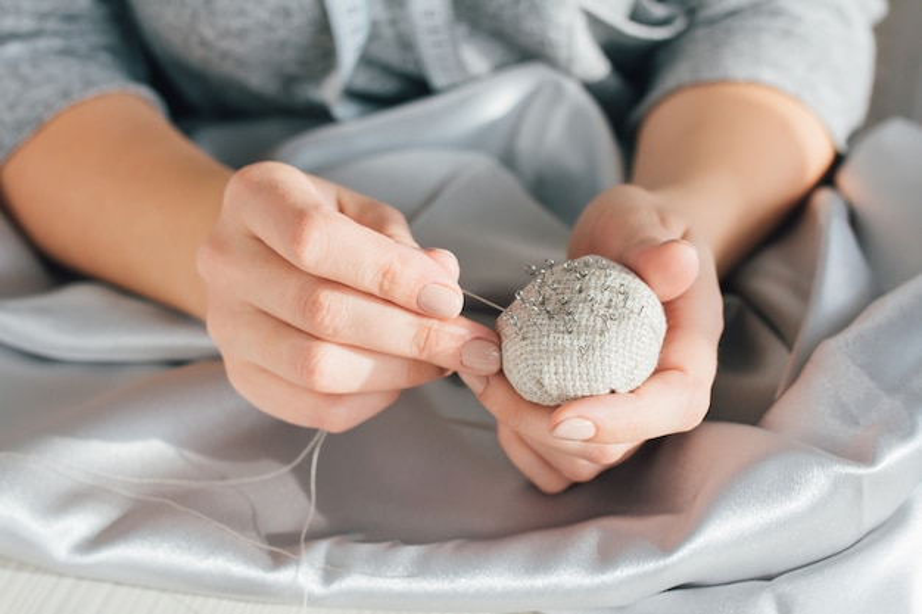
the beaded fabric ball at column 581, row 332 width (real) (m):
0.052
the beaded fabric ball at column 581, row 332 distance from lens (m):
0.413
